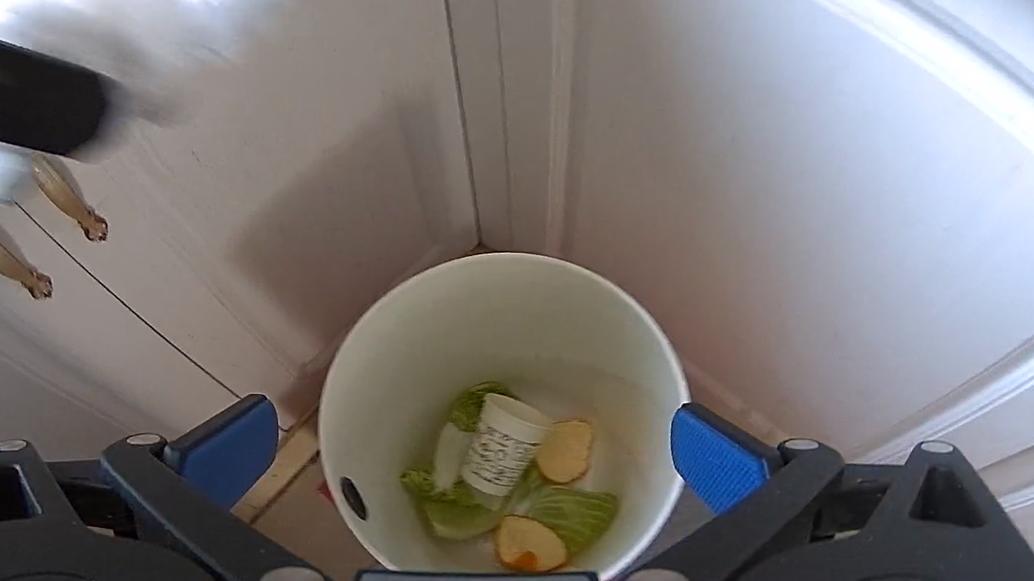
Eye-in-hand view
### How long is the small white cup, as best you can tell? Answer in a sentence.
I'd say 9.5 centimetres.

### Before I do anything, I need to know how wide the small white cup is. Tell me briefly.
About 6.1 centimetres across.

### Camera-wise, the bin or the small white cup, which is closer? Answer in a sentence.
It's the bin.

